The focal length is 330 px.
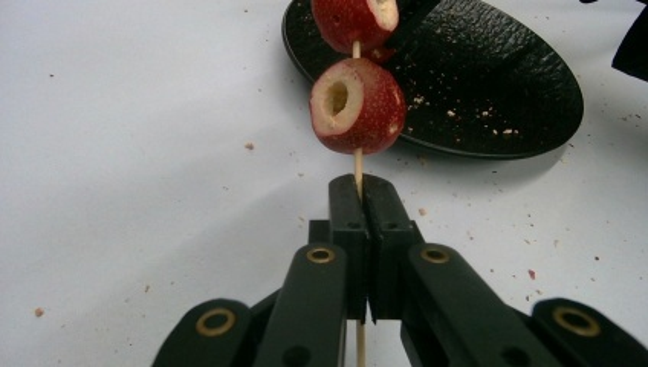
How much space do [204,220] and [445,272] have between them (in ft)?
0.372

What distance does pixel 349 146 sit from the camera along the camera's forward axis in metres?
0.092

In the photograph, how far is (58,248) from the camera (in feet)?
0.428

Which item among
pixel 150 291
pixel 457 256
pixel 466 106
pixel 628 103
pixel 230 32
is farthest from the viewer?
pixel 628 103

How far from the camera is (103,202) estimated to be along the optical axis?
14.5 centimetres

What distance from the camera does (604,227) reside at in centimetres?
18.3

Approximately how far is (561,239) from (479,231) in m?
0.047

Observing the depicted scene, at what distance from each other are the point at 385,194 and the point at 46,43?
234 millimetres

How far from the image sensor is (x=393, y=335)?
12.6 cm

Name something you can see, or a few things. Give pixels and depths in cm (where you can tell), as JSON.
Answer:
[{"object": "plate", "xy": [488, 84], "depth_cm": 23.4}, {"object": "thin wooden skewer", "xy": [356, 158]}]

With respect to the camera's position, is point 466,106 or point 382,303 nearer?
point 382,303

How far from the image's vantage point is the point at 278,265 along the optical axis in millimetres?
141

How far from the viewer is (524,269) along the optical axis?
15.8cm

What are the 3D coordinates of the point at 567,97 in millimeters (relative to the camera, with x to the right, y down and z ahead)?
(163, -58, 221)

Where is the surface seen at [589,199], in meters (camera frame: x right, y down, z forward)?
(0.156, 0.009, 0.194)

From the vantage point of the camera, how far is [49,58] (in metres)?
0.194

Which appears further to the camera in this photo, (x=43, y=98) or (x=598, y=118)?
(x=598, y=118)

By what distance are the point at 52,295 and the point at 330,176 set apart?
12.4 centimetres
